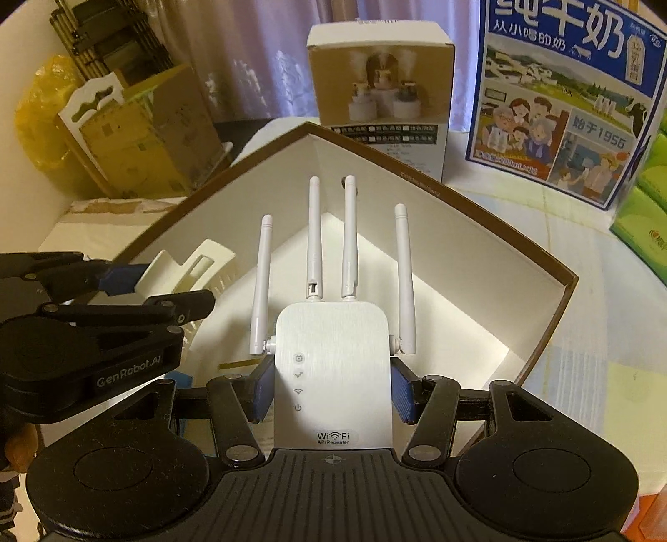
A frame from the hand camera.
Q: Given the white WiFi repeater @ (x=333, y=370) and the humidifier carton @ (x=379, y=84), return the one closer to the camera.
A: the white WiFi repeater
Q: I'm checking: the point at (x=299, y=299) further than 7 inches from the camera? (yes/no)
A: yes
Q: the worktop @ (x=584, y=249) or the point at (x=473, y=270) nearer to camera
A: the point at (x=473, y=270)
